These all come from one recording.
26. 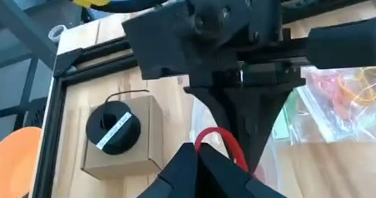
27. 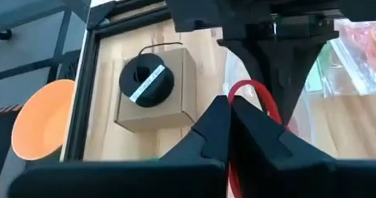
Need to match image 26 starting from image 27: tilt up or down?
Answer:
Up
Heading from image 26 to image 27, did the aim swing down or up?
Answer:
Down
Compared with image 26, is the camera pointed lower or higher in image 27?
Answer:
Lower
